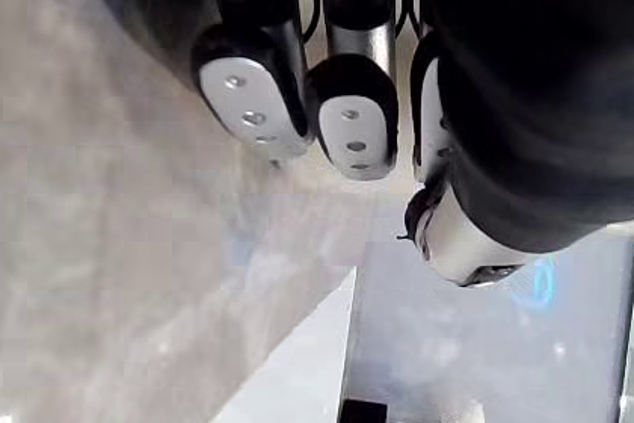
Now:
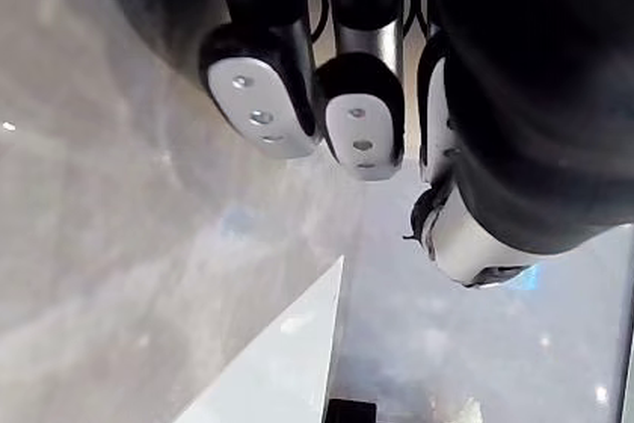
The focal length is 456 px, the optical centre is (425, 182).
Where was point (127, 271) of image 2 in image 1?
[201, 291]
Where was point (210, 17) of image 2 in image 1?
on the gripper
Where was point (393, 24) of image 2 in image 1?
on the gripper
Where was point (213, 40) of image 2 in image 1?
on the gripper
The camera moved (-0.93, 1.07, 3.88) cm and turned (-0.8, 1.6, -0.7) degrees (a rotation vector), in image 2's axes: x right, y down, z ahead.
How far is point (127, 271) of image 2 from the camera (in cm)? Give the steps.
In image 1: (201, 291)
Lens distortion: small
With the camera's turn undone = (201, 291) rotated by (0.8, -1.6, 0.7) degrees = (184, 283)
Shift in x = 184 − 127 = 57 px
Pixels from centre = 184 − 425 = -241 px
Depth = (focal length × move right − pixels from centre × move ahead) ÷ shift = (456 × (-0.93) − (-241) × 3.88) ÷ 57 = (-424.08 − (-935.08)) ÷ 57 = 511 ÷ 57 = 9.0 cm
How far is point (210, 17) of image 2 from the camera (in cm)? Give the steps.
In image 1: it moves with the camera, so can't triangulate
Estimated depth ≈ 9.7 cm
